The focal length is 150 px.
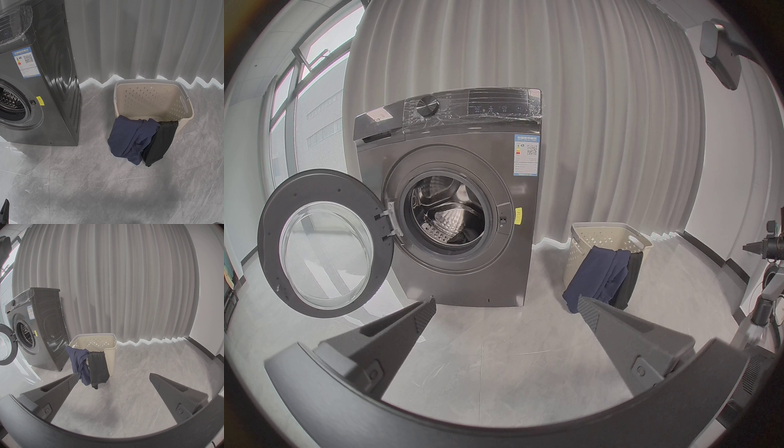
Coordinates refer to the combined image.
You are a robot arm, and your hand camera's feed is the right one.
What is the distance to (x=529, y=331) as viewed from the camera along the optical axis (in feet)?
1.837

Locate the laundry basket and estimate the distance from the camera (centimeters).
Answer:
(607, 236), 75.0 centimeters

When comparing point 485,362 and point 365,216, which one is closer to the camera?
point 365,216

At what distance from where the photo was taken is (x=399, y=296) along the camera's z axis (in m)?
0.670

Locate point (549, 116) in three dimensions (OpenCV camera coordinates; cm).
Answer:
(26.3, -62.2, 75.0)

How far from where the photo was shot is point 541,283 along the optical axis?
2.684 ft

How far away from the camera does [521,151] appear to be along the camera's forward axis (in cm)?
37.4

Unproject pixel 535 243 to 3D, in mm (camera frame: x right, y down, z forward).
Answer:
(239, 153, 1138)

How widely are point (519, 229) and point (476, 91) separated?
40.8cm

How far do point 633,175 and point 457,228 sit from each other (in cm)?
133.8

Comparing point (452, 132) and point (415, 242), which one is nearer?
point (452, 132)

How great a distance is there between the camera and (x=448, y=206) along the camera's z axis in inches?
29.36

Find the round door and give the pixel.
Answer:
[322,242]

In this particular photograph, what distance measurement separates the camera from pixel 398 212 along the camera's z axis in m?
0.453

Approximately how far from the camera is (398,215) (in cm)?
45.8

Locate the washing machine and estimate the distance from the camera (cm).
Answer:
(457, 192), 69.9 cm

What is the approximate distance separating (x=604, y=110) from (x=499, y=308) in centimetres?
133.2

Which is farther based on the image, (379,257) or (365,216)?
(379,257)

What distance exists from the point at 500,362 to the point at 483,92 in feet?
2.839

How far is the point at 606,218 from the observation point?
42.59 inches
